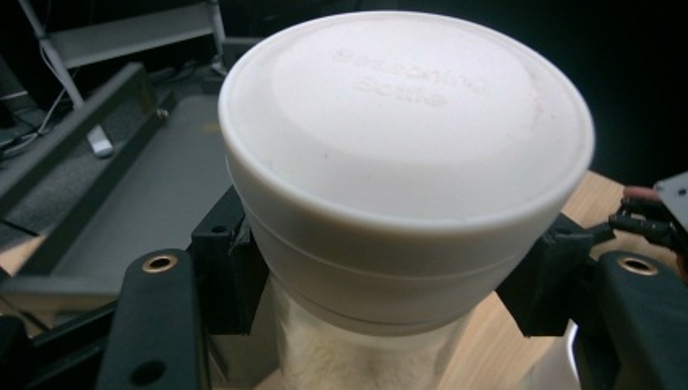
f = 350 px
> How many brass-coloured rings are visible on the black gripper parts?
There are two brass-coloured rings.
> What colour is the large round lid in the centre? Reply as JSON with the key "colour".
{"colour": "white"}
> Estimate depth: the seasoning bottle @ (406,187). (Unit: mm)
54 mm.
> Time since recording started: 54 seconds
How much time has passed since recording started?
54 seconds
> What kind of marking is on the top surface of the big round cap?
It has raised lettering moulded into it.
